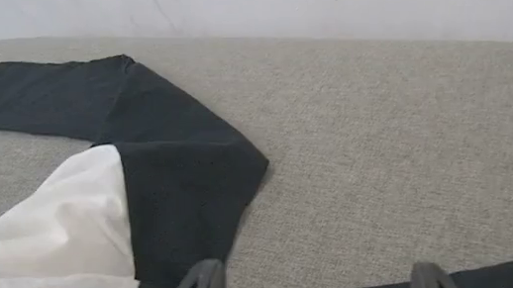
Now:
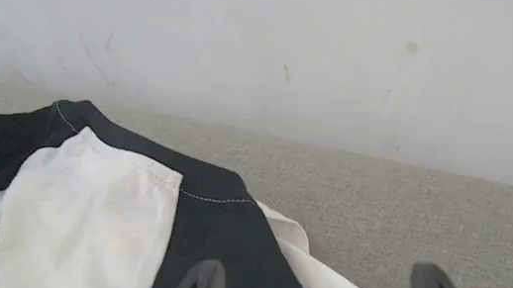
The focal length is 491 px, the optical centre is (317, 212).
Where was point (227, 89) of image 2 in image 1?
[287, 12]
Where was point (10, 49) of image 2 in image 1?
[82, 13]
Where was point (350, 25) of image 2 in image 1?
out of view
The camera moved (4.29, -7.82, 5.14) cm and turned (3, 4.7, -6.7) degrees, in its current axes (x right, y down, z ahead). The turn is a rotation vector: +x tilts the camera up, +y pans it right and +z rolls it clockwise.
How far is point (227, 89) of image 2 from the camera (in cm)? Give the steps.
Same point in image 1: (287, 12)
Lens distortion: small
With the camera's turn undone = (287, 12) rotated by (-3, -4.7, 6.7) degrees = (269, 36)
Shift in y = 36 − 89 = -53 px
Pixels from centre = 36 − 212 = -176 px
Depth = (focal length × move down − pixels from centre × move ahead) / shift = (491 × (-7.82) − (-176) × 5.14) / (-53) = (-3839.62 − (-904.64)) / (-53) = -2934.98 / (-53) = 55.4 cm
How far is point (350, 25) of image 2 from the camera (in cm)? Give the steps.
Same point in image 1: out of view, so can't triangulate
Depth ≈ 43.8 cm
